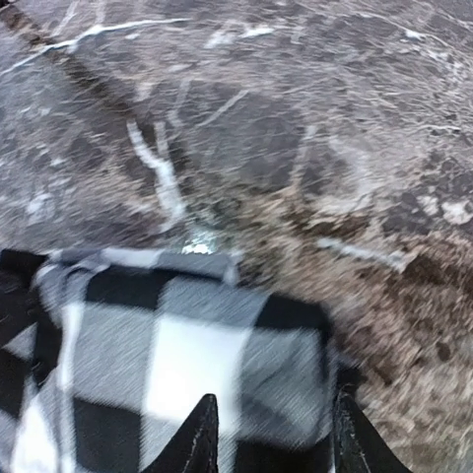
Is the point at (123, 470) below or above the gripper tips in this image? In the image, the point at (123, 470) is below the gripper tips.
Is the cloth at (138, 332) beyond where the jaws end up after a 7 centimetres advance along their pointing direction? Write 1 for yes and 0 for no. 0
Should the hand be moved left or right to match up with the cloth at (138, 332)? The answer is left.
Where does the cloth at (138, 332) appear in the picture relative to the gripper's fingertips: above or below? The cloth at (138, 332) appears above the gripper's fingertips in the picture.
